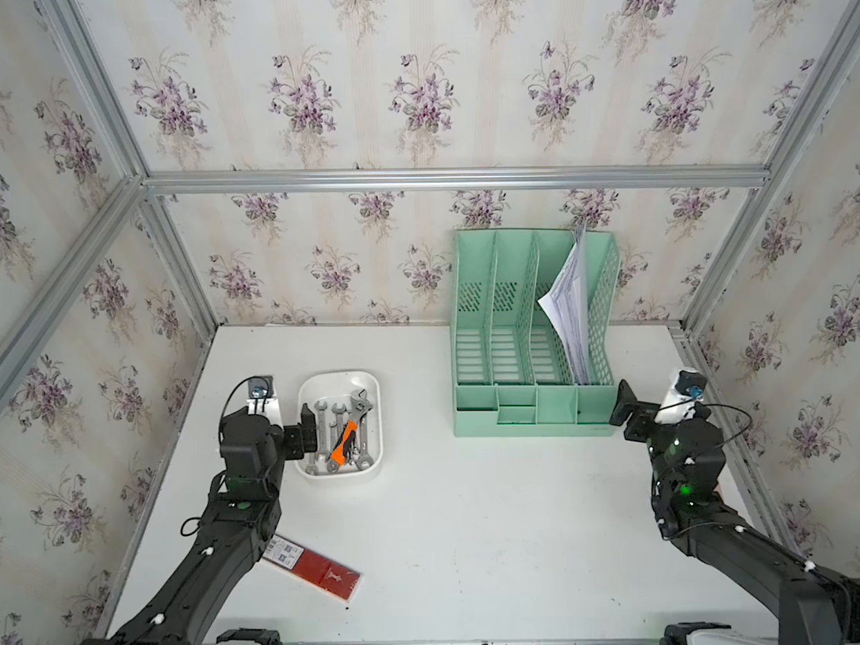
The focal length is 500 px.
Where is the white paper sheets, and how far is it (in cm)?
(564, 299), 90.9 cm
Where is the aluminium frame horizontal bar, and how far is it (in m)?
(235, 174), 0.974 m
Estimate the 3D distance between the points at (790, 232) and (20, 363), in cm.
127.4
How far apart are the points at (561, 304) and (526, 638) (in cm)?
55.9
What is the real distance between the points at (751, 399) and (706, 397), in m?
0.09
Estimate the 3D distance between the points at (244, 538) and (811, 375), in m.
0.97
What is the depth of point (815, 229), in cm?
89.2
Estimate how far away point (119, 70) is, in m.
0.83
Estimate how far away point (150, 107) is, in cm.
87.7
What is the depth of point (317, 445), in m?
0.80
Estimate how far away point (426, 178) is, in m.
0.98
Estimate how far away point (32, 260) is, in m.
0.73
